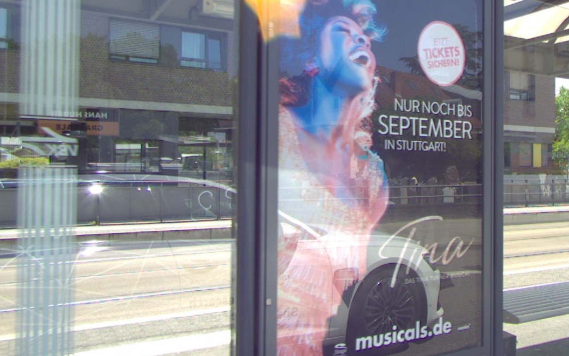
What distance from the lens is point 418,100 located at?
2414mm

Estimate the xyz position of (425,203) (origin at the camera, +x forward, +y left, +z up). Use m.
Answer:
(2.43, -0.66, -0.11)

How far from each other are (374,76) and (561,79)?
135cm

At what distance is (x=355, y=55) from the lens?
227 cm

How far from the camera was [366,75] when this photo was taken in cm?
228

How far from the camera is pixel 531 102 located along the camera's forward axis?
32.1 meters

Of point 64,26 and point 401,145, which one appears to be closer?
point 64,26

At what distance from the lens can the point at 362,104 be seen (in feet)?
7.55

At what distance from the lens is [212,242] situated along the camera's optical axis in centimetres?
1091

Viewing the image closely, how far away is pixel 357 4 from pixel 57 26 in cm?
120

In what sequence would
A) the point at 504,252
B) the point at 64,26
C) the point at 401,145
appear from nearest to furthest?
the point at 64,26, the point at 401,145, the point at 504,252

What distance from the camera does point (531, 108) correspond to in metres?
32.1

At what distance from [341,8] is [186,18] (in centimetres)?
185

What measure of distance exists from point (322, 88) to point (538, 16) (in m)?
4.01

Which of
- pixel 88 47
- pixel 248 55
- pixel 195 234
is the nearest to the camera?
pixel 248 55

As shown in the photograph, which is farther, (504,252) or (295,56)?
(504,252)

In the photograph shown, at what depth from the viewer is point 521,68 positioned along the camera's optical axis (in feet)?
17.3

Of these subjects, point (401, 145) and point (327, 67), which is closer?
point (327, 67)

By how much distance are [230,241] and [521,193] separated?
12.0 meters

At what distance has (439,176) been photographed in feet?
8.17

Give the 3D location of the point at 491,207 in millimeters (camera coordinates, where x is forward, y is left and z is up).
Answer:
(2614, -1046, -145)

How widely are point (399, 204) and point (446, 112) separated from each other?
0.51m

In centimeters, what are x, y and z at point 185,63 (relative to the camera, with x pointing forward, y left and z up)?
(2305, 421, 473)
